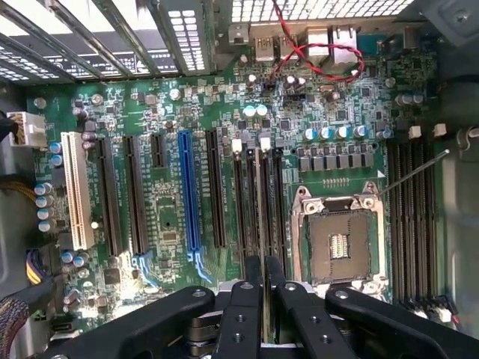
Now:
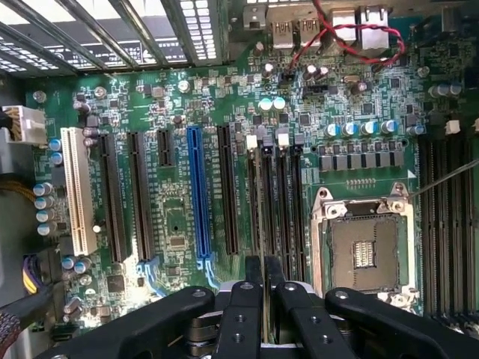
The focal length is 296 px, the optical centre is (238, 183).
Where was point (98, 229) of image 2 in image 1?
[96, 225]
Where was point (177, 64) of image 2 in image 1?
[168, 74]
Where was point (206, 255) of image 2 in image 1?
[195, 248]
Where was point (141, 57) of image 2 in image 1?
[135, 67]
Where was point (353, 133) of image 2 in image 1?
[328, 137]
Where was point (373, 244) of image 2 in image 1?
[347, 237]
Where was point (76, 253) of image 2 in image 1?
[75, 248]
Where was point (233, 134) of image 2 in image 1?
[220, 138]
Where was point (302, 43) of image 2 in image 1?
[282, 57]
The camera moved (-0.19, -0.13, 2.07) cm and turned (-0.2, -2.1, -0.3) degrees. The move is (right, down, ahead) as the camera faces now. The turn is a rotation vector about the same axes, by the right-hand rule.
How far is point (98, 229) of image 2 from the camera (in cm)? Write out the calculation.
Same point in image 1: (96, 225)
Lens distortion: small
Without the rotation = (96, 225) rotated by (0.2, 2.1, 0.3) degrees = (109, 223)
Disparity in x = 109 − 98 = 11 px
Pixels from centre = 109 − 238 = -129 px
Depth = (focal length × move right − pixels from centre × move ahead) ÷ disparity = (296 × (-0.19) − (-129) × 2.07) ÷ 11 = (-56.24 − (-267.03)) ÷ 11 = 210.79 ÷ 11 = 19.2 cm
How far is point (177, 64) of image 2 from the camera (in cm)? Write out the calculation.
Same point in image 1: (168, 74)
Lens distortion: small
Without the rotation = (168, 74) rotated by (0.2, 2.1, 0.3) degrees = (180, 73)
Disparity in y = 73 − 64 = 9 px, too small to triangulate
Estimated depth ≈ 20.5 cm
